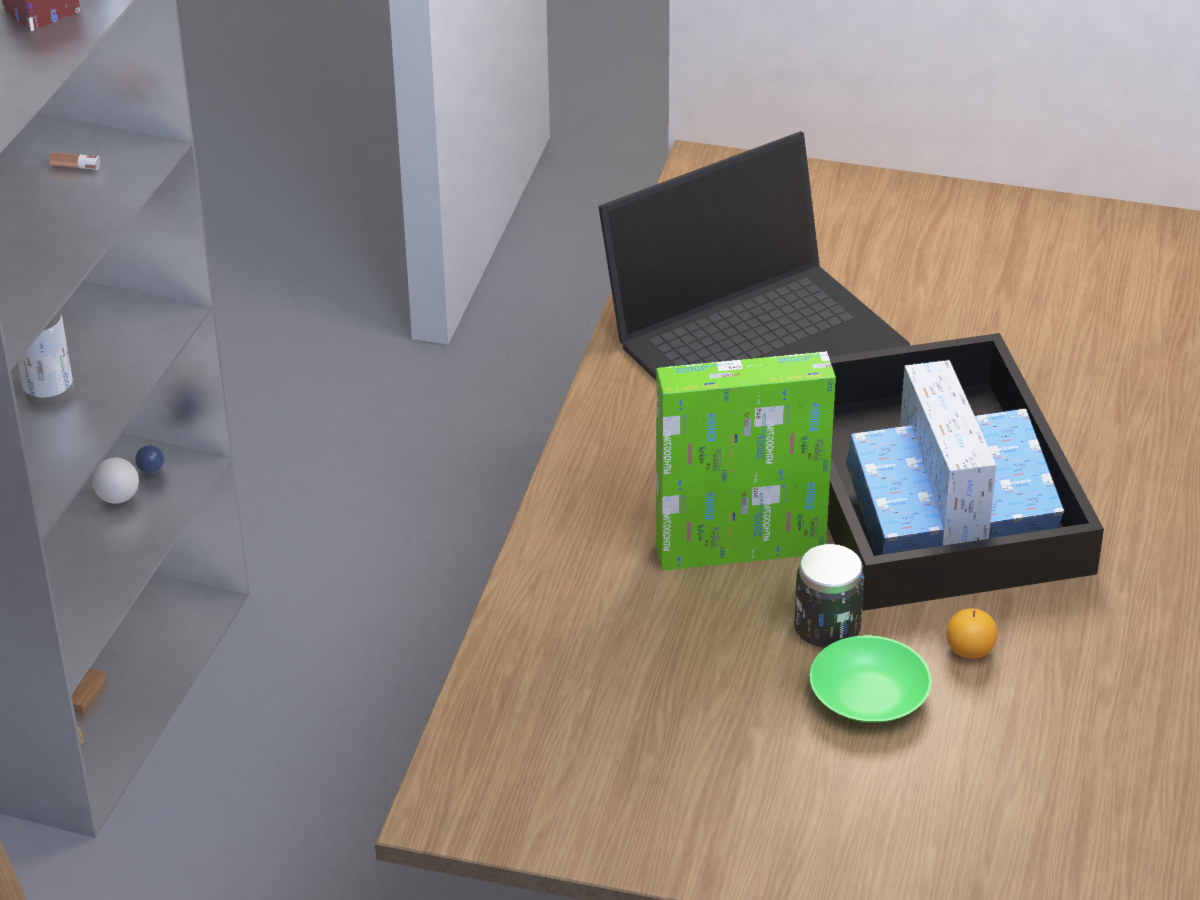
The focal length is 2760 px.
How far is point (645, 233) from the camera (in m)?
3.712
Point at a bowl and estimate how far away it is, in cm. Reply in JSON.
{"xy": [870, 678], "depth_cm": 326.6}
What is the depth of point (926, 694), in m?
3.211
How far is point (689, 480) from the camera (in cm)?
332.9
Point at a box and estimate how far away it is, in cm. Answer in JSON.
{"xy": [950, 450], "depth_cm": 334.2}
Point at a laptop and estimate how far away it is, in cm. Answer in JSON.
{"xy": [730, 267], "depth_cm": 380.5}
